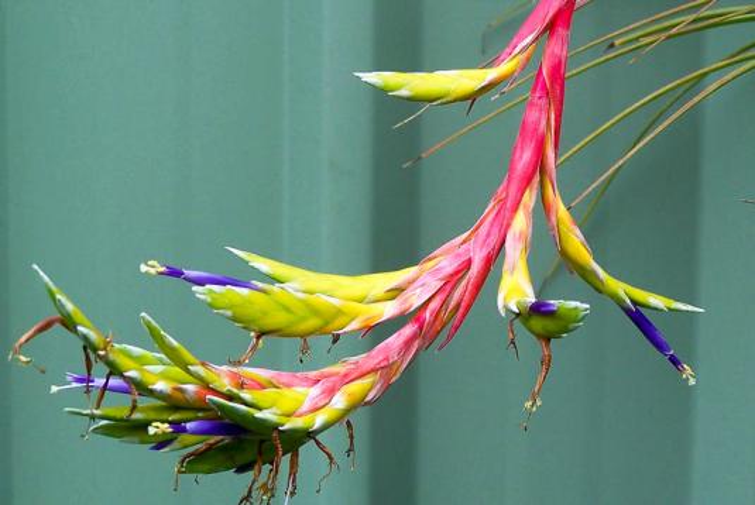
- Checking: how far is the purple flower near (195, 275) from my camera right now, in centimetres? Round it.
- It's roughly 56 cm from the lens.
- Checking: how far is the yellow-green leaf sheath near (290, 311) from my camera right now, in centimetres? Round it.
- It's roughly 51 cm from the lens.
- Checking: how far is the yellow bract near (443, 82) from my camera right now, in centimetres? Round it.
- It's roughly 56 cm from the lens.
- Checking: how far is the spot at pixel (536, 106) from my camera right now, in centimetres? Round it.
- It's roughly 57 cm from the lens.
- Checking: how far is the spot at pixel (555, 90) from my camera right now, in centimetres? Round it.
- It's roughly 57 cm from the lens.
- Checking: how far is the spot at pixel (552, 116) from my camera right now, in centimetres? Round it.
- It's roughly 57 cm from the lens.
